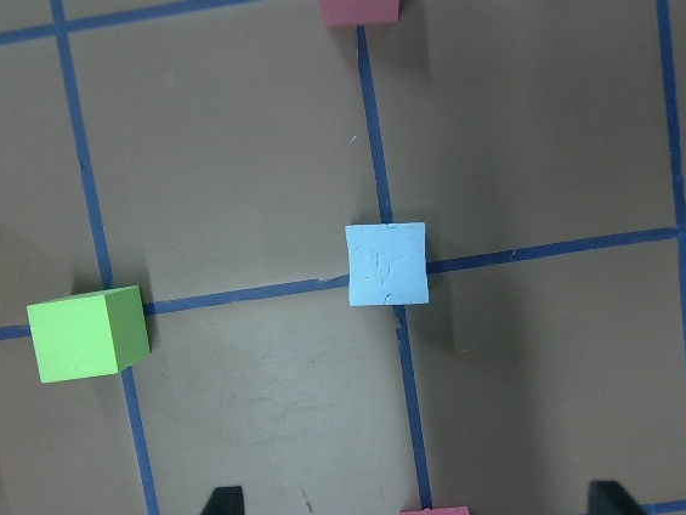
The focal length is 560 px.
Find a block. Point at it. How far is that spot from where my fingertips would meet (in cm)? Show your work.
Where the fingertips would meet: pixel (412, 495), depth: about 16.0 cm
Block: pixel (86, 334), depth: about 42.1 cm
Forward = object depth - fingertip depth = 42.1 - 16.0 = 26.1 cm
Right of the fingertips: about -22.3 cm
Down from the fingertips: about -2.7 cm
Total distance = sqrt(forward^2 + right^2 + down^2) = sqrt(26.1^2 + (-22.3)^2 + (-2.7)^2) = 34.4 cm
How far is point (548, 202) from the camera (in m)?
0.452
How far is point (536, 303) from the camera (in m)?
0.462
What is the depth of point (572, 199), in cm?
45.1
